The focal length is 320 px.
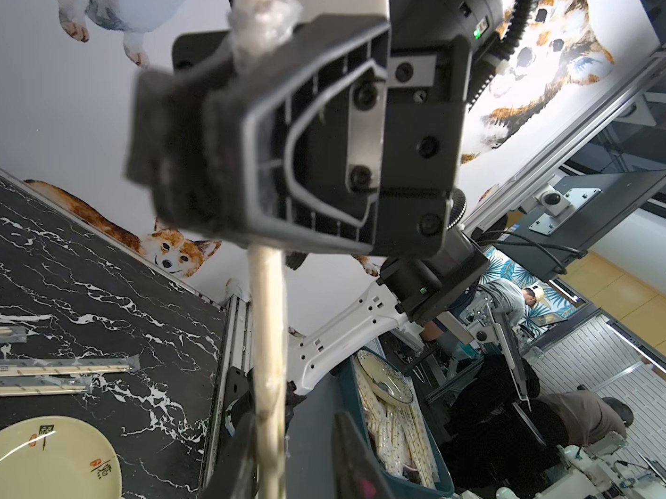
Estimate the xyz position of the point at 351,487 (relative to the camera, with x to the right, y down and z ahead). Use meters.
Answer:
(0.003, 0.048, 0.069)

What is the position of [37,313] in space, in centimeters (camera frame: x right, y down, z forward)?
(-40.5, 8.2, 38.9)

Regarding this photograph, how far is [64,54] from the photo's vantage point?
1.597ft

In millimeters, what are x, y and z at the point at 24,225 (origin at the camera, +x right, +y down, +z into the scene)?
(-495, -35, 453)

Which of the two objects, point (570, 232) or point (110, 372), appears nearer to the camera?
point (110, 372)

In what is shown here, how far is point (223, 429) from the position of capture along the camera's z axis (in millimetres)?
488

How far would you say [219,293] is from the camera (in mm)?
745

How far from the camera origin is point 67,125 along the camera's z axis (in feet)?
1.740

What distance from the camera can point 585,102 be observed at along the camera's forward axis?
0.679 metres

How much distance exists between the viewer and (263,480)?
0.249 ft

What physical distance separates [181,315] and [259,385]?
0.595 metres

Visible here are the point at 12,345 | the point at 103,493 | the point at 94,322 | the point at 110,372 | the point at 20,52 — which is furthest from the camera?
the point at 20,52

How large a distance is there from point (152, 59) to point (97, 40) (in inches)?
3.47

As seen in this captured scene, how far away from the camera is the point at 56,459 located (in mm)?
310

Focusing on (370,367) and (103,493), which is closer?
(103,493)

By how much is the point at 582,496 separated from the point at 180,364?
94.5 cm

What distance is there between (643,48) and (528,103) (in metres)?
0.203

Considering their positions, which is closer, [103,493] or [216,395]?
[103,493]

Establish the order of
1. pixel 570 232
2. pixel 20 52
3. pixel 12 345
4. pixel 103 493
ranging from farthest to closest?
pixel 570 232
pixel 20 52
pixel 12 345
pixel 103 493

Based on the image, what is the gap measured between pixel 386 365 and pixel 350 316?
1.742 feet

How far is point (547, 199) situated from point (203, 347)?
75.1 centimetres

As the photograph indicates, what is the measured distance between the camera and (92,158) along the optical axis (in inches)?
22.14

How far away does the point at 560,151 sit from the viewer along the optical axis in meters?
0.685
